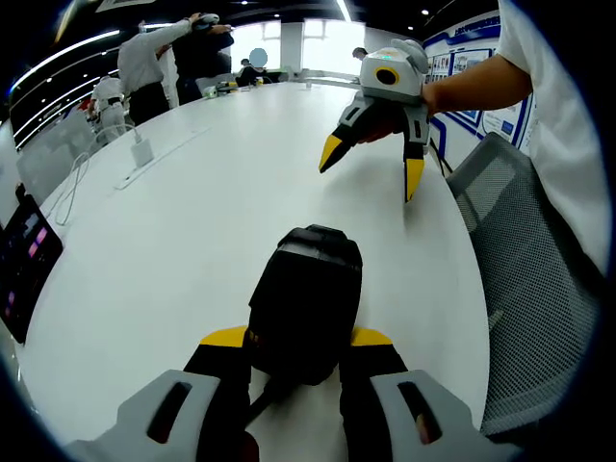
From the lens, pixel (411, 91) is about 16.2 centimeters away.
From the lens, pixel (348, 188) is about 27.1 centimeters away.
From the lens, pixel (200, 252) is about 18.3 centimeters away.
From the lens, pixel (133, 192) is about 25.5 centimeters away.
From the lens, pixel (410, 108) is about 19.4 centimeters away.
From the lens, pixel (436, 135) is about 230.7 centimeters away.
